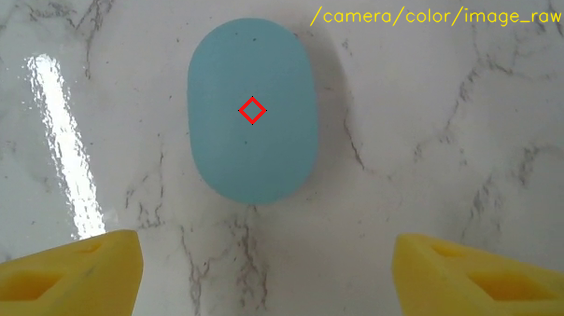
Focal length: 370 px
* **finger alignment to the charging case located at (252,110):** left by 0.5 cm, then up by 2.3 cm
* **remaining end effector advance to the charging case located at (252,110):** 3.0 cm
